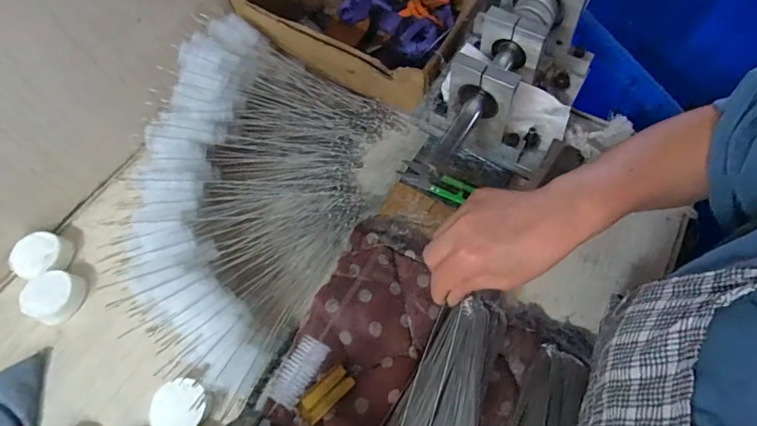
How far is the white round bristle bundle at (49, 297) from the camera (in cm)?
46.5
